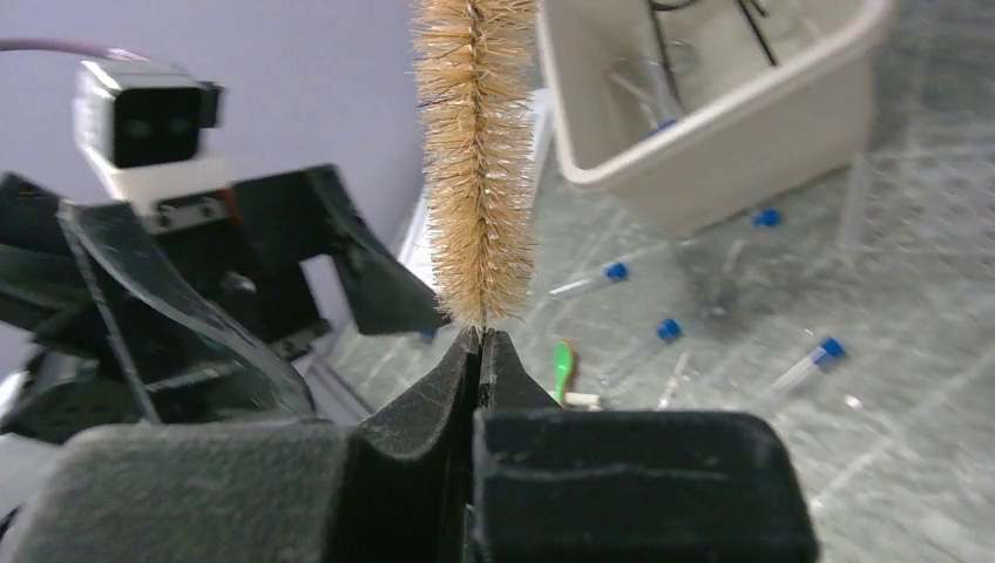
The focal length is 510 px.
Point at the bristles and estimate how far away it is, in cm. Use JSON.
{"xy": [476, 163], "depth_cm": 11.6}
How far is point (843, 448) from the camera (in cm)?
32.1
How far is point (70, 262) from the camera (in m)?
0.253
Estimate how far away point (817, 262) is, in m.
0.377
